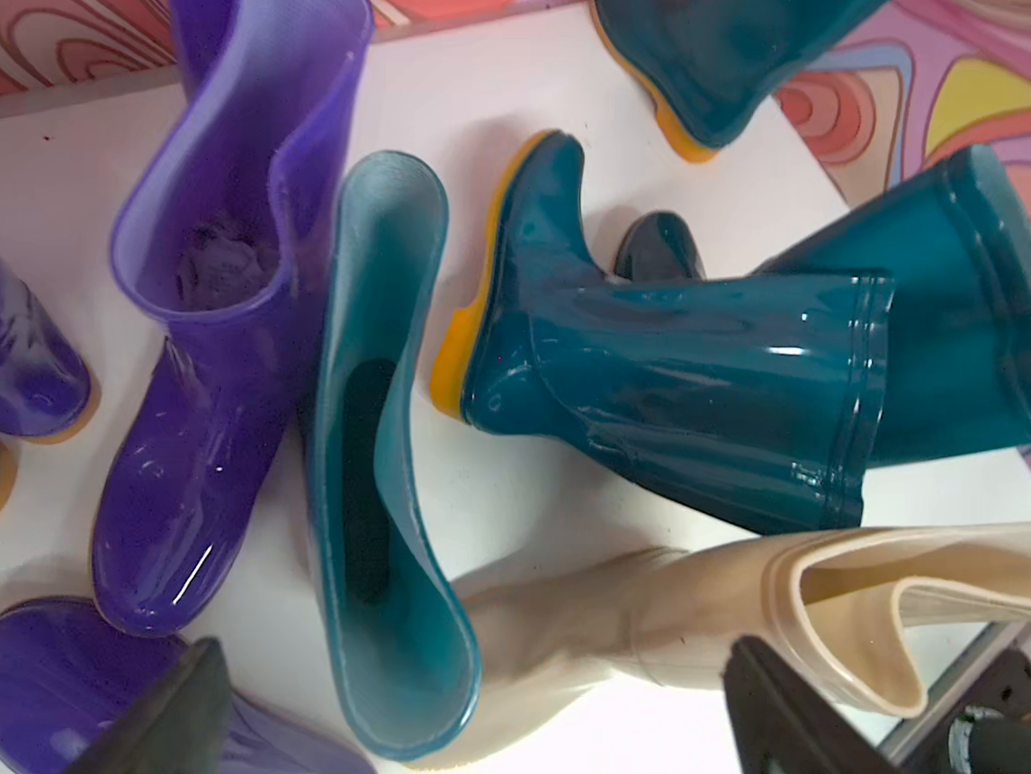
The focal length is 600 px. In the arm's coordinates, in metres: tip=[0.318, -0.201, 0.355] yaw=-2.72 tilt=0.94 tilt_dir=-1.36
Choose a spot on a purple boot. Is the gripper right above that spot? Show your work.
Purple boot: at (37, 644)
Going straight down, the gripper lands at: (387, 659)
Gap right in the image ≈ -0.157 m
Gap up in the image ≈ 0.004 m
Image right, in the arm's axes = (cos(yaw), sin(yaw)) = (cos(-2.72), sin(-2.72)) = (-0.912, -0.409)
Image up, in the arm's axes = (-sin(yaw), cos(yaw)) = (0.409, -0.912)
Move = gap right × image right + gap up × image up = -0.157 × (-0.912, -0.409) + 0.004 × (0.409, -0.912) = (0.145, 0.061) m
Target = tip + move = (0.318, -0.201) + (0.145, 0.061) = (0.463, -0.140) m
Length of the move = √(0.145² + 0.061²) = 0.157 m
Lined up (within 0.02 m)? 0.157 ≥ 0.02, so no
